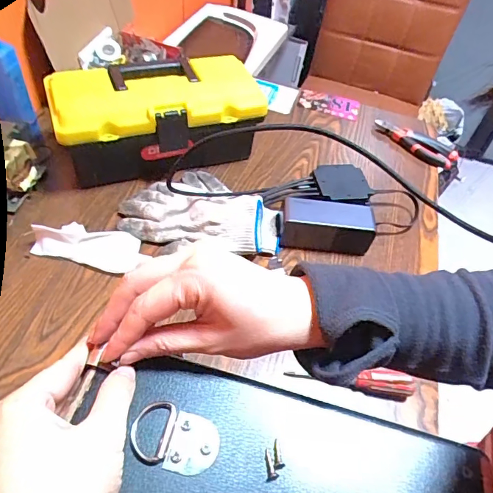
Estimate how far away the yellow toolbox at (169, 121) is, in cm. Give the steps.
Edges: (54, 134), (267, 101)
Actual size ≈ 32.5 cm
Size in pixels = √((267 − 54)² + (134 − 101)²) = 216 px
Focal length ≈ 430 px
Distance = focal length × actual size ÷ size in pixels = 430 × 32.5 ÷ 216 = 64.7 cm
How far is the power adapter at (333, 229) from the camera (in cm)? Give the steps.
Edges: (283, 221), (375, 232)
Actual size ≈ 13.1 cm
Size in pixels = √((375 − 283)² + (232 − 221)²) = 93 px
Distance = focal length × actual size ÷ size in pixels = 430 × 13.1 ÷ 93 = 60.6 cm
